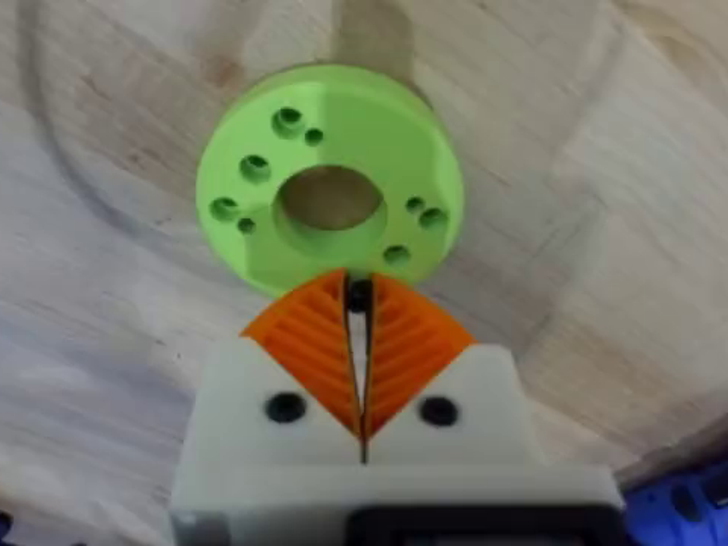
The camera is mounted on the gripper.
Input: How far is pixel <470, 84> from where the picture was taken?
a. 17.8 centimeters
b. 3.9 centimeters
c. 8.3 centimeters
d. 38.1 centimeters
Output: a.
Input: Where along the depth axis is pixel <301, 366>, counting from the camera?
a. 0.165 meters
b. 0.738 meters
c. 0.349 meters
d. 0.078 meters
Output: a.
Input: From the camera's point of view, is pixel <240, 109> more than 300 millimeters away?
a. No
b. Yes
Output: a.
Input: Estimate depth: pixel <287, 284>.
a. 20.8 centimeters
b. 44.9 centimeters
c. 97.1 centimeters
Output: a.
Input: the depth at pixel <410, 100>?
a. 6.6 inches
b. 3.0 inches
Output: a.
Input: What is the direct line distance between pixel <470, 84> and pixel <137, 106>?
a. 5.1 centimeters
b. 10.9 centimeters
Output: b.
